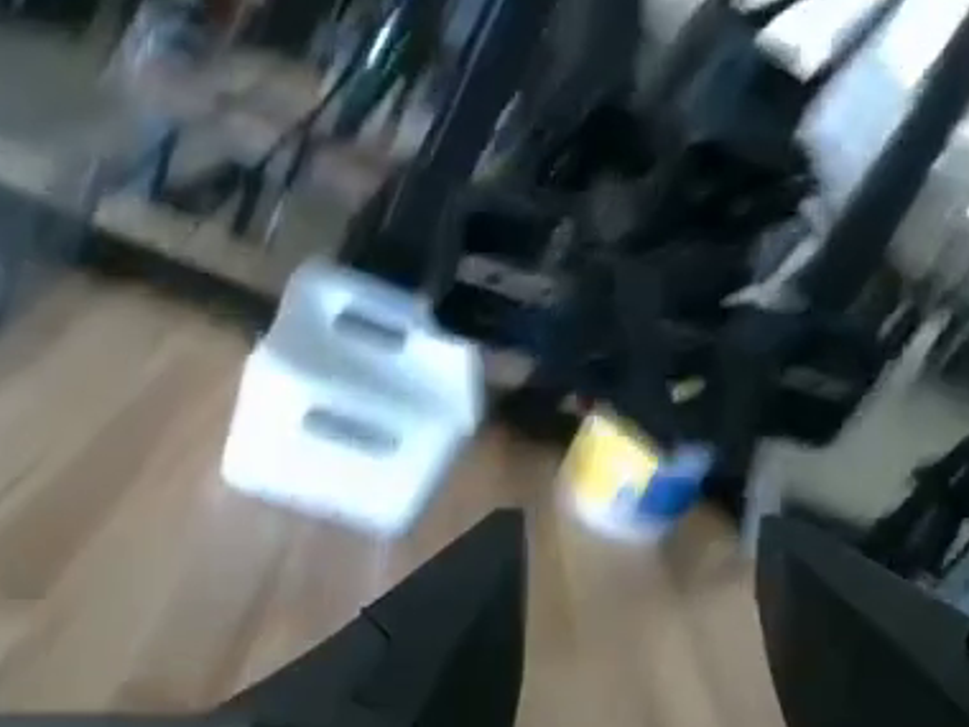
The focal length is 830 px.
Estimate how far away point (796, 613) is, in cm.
9.1
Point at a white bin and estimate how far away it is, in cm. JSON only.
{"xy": [363, 389], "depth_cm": 48.1}
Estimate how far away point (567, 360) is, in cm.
31.5
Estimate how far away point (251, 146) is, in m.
1.650
